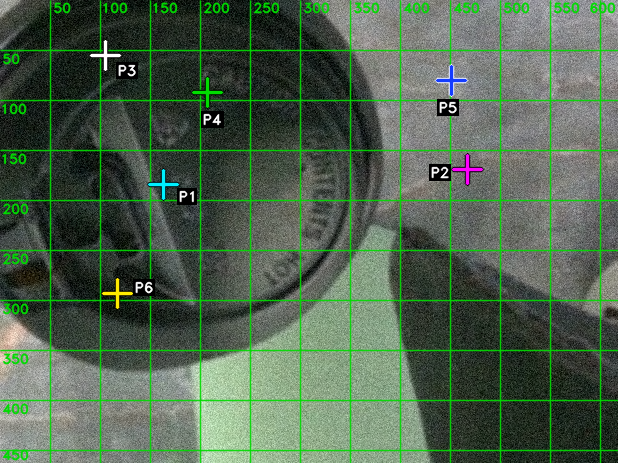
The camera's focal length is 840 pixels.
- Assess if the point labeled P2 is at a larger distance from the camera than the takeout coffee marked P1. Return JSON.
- {"answer": true}
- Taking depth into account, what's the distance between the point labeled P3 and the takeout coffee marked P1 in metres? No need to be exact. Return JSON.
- {"answer_m": 0.03}
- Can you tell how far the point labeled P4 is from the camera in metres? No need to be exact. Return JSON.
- {"answer_m": 0.15}
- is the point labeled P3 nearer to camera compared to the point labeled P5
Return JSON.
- {"answer": true}
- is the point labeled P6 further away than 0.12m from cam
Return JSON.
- {"answer": true}
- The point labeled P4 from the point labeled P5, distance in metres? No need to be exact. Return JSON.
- {"answer_m": 0.16}
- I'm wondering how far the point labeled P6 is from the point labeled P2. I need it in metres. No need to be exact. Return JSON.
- {"answer_m": 0.17}
